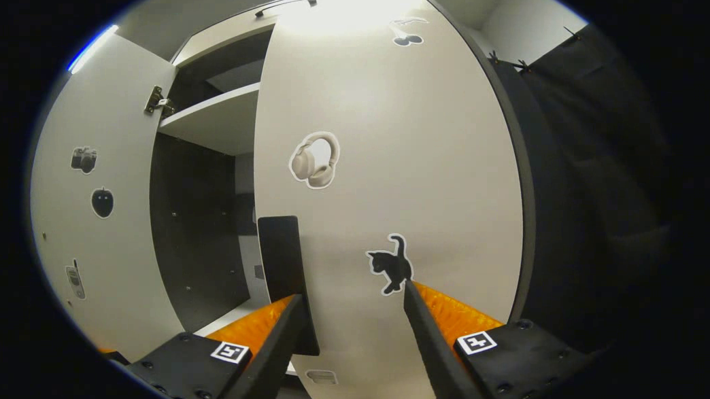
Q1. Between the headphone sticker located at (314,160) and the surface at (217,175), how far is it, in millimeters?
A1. 391

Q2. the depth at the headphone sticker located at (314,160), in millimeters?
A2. 172

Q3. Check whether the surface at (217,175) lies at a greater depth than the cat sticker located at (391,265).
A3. yes

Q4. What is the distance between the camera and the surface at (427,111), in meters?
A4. 0.170

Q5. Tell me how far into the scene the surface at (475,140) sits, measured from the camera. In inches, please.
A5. 6.5

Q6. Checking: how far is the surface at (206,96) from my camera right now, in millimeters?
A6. 349

